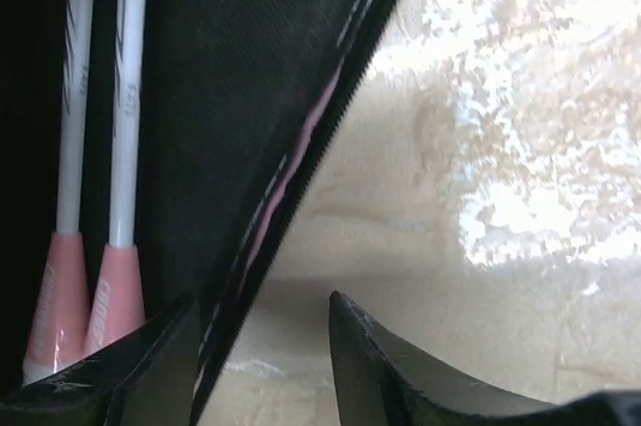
(1) Robot, is the zipper at pixel (373, 24) under 5 cm from your finger tips?
Solution: no
